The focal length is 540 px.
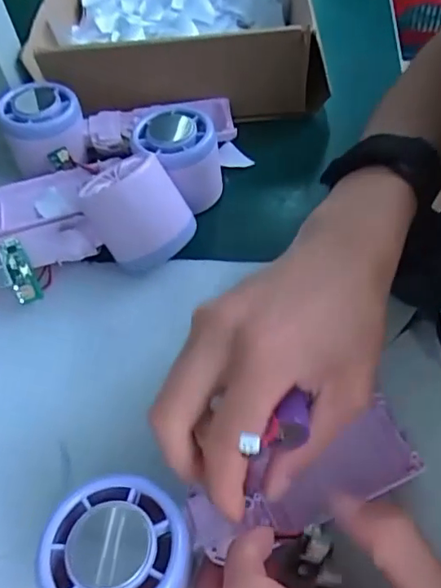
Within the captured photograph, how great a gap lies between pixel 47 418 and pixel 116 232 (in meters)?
0.114

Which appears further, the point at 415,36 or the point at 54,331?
the point at 415,36

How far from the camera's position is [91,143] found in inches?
15.91

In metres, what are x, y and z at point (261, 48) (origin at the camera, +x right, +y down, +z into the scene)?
(0.030, -0.177, 0.388)

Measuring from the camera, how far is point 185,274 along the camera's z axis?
1.107 ft

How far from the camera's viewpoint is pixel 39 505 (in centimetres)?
26.9

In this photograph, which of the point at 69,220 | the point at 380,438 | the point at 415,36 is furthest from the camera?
the point at 415,36

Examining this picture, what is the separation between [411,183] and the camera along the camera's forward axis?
10.50 inches

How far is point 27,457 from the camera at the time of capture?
284 mm

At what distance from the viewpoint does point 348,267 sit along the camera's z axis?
234 millimetres

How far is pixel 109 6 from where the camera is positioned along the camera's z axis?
50.0 cm

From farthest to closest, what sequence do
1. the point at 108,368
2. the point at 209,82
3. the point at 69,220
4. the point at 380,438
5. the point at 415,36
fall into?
the point at 415,36
the point at 209,82
the point at 69,220
the point at 108,368
the point at 380,438

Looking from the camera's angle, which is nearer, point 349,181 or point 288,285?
point 288,285

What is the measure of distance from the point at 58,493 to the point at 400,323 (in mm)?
207

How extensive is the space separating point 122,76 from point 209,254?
0.164 meters

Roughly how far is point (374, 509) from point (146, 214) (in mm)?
206

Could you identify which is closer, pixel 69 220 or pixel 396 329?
pixel 396 329

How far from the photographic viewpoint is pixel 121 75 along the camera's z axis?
409 millimetres

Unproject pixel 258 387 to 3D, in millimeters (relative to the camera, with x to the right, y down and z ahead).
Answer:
(14, 35, 199)

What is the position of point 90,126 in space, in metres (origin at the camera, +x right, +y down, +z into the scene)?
(-0.095, -0.124, 0.404)

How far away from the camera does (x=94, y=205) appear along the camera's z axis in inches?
12.54

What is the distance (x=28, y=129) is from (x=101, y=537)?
0.277m
